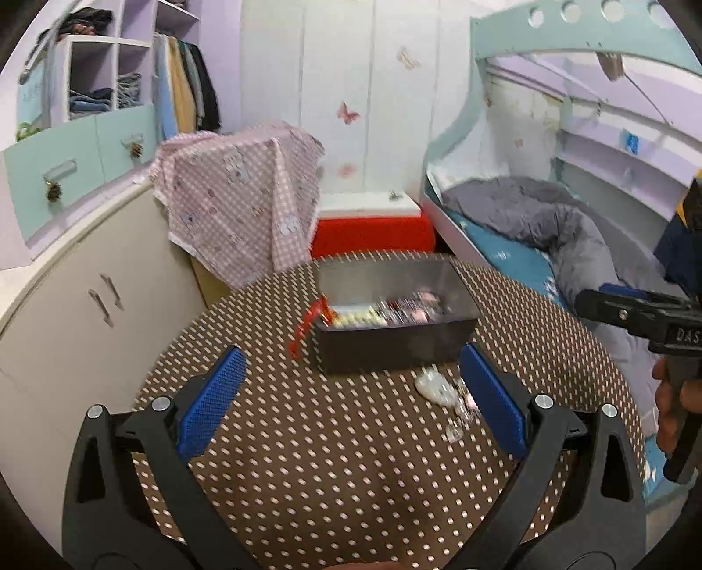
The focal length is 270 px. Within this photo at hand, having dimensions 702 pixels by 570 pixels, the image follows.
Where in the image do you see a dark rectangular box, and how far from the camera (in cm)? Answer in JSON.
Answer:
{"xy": [395, 338], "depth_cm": 21.5}

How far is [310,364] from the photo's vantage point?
0.821 ft

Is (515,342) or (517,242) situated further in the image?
(517,242)

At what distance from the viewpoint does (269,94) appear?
1237 millimetres

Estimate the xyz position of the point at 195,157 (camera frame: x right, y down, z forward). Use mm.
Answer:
(-539, -394, 760)

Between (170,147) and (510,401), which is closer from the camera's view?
(510,401)

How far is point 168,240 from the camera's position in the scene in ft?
2.740

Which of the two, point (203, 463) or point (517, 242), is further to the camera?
point (517, 242)

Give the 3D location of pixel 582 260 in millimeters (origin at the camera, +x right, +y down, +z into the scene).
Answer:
(762, -36, 660)

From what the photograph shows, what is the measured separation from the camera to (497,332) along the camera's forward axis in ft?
0.928

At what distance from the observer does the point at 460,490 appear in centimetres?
14.2

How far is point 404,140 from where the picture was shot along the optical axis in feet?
4.887

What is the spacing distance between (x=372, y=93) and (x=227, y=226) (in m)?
1.106

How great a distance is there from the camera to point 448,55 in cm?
117.2

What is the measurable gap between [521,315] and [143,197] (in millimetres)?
1020

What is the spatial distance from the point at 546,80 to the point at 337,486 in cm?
230.7

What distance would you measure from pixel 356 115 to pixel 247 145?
33.92 inches

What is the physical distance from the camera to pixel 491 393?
8.0cm
